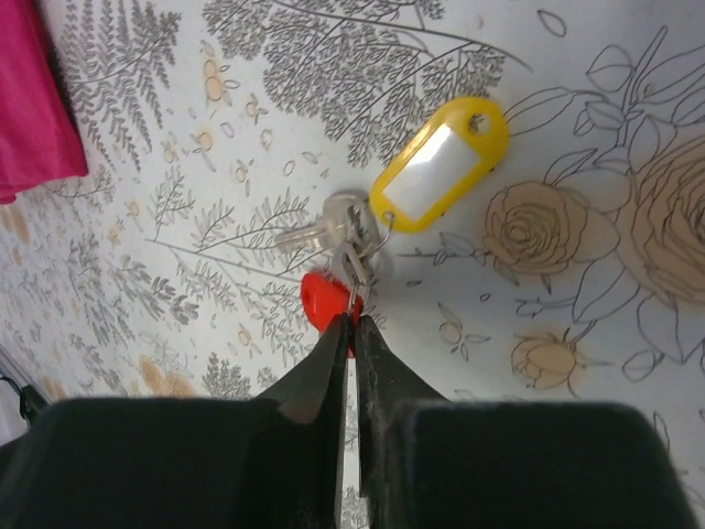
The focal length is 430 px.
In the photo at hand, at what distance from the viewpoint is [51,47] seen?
261 mm

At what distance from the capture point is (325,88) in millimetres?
147

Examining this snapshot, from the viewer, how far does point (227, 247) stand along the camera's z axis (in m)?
0.206

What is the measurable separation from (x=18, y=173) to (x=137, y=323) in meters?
0.132

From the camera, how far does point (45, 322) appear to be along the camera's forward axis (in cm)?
43.3

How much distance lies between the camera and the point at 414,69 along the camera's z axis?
126 millimetres

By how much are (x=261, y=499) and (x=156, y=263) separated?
0.818 feet

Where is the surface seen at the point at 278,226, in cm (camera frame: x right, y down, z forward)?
(-3.3, -1.8, 18.0)

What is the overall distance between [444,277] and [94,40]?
230mm

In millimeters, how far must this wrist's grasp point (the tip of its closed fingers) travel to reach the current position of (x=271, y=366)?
79

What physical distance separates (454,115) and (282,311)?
11.5 centimetres

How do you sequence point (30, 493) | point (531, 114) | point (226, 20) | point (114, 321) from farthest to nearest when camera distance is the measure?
1. point (114, 321)
2. point (226, 20)
3. point (531, 114)
4. point (30, 493)

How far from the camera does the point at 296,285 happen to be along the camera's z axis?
0.183 meters

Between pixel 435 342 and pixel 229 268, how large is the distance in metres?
0.111

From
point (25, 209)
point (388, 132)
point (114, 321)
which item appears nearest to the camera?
point (388, 132)

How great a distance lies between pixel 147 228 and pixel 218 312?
0.234ft

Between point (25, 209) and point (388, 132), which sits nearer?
point (388, 132)

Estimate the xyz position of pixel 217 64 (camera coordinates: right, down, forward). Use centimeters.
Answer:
(-5.7, -8.4, 17.6)

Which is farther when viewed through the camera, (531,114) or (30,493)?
(531,114)

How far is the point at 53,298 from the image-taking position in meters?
0.396

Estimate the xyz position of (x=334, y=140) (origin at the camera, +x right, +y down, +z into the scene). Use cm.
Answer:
(-0.8, -4.5, 15.1)

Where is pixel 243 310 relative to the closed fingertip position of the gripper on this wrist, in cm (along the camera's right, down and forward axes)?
(-5.5, 0.1, 6.3)

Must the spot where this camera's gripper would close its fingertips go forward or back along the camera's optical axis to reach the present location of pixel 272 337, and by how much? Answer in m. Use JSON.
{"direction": "forward", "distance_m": 0.055}

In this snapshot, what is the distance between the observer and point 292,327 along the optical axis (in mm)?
193

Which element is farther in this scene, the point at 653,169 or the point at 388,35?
the point at 388,35

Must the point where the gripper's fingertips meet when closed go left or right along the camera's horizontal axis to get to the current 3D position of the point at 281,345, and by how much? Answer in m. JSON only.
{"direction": "left", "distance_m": 0.034}

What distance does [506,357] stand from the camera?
0.133 m
